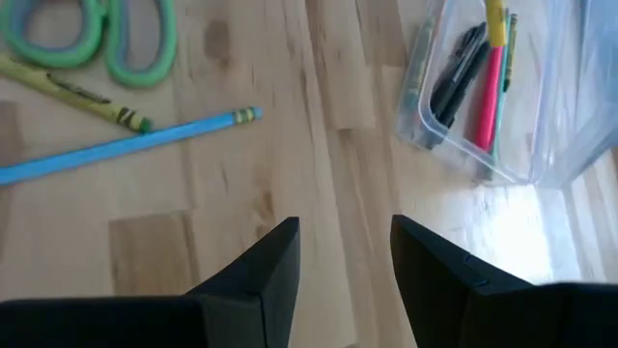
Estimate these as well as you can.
To widen the gap between the yellow pencil at (33,76) and the pink pen at (484,136) by nudging only the pink pen at (484,136), which side of the pink pen at (484,136) do you touch, left or right, in the camera's view?
A. right
B. left

B

Along the image's horizontal, which way should someone push the yellow pencil at (33,76) to move it toward the pink pen at (484,136), right or left?
A. left
B. right

B

Coming at the blue pencil at (40,167) from the side opposite the gripper: is that from the right or left in the image?
A. left
B. right

A

Suppose you list the objects from nearest to farthest relative to the camera. Is the pink pen at (484,136) listed later than the blue pencil at (40,167)?
A. yes
B. no

A

